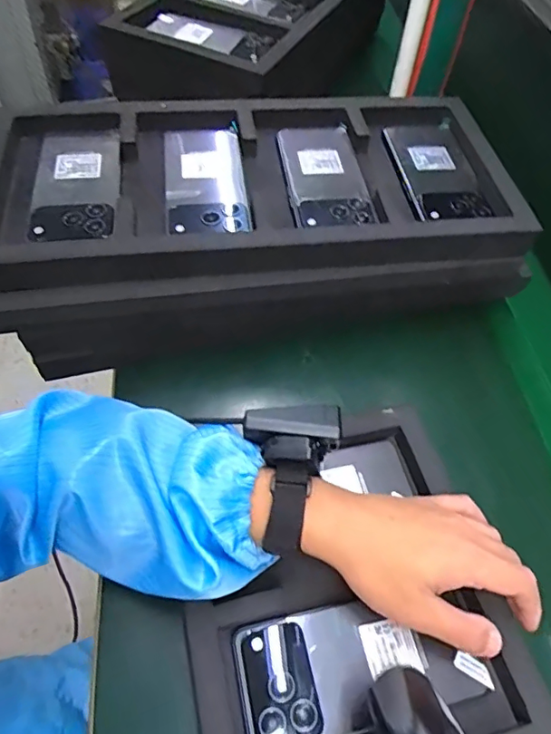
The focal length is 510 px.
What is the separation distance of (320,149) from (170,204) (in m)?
0.177

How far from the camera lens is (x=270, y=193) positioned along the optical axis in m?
0.483

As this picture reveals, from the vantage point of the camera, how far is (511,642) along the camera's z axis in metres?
0.354

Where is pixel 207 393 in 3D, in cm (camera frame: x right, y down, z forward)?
(-7.0, 2.7, 52.4)

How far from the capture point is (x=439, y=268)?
17.91 inches

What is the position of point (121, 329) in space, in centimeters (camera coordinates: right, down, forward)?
(-13.4, -3.3, 44.8)

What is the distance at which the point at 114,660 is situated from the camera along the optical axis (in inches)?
14.09

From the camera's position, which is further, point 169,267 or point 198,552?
point 169,267

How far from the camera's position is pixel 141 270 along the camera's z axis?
0.424 m

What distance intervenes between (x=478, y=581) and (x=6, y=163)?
51.3cm

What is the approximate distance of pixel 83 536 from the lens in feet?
1.084

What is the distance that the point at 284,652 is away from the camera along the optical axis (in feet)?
1.134

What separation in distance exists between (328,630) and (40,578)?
0.937m

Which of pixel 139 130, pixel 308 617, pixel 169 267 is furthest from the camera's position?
pixel 139 130

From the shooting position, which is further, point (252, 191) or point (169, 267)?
point (252, 191)

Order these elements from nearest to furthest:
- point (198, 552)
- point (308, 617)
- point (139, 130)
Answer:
point (198, 552), point (308, 617), point (139, 130)

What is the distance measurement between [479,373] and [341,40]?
0.653 metres

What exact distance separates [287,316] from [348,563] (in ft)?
0.754

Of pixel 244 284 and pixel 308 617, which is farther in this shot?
pixel 244 284

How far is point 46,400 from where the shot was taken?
365 mm

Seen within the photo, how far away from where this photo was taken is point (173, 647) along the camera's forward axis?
14.28 inches

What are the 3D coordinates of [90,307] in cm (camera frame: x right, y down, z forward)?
(-15.2, -4.9, 42.2)

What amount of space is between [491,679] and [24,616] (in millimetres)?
1030
